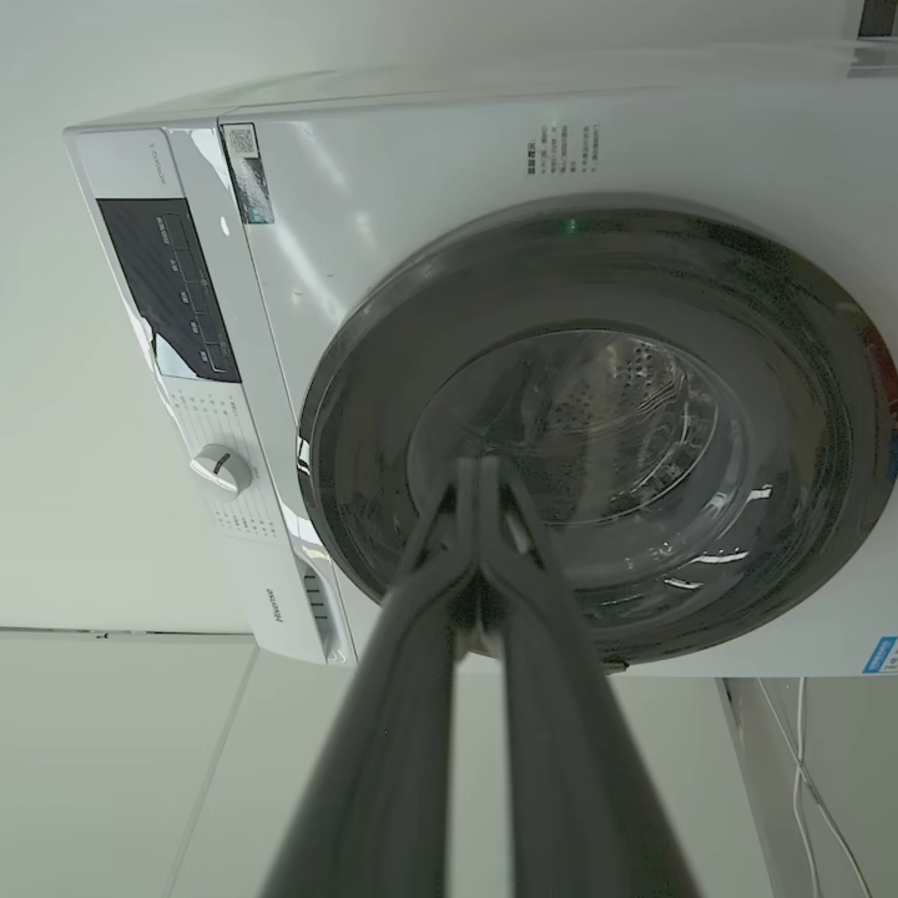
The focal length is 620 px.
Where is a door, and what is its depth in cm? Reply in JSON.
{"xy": [599, 435], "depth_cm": 57.8}
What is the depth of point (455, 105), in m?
0.383
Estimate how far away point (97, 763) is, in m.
1.351
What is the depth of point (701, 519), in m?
0.595
